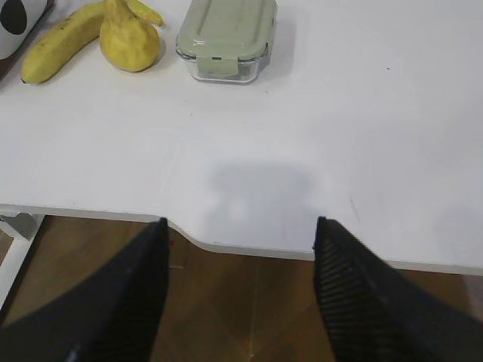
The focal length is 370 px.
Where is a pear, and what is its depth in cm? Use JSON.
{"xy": [130, 39], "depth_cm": 41.9}
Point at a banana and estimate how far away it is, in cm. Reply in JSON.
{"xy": [79, 29], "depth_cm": 46.7}
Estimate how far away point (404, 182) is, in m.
0.354
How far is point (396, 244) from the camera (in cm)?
31.9
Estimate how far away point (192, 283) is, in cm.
108.2
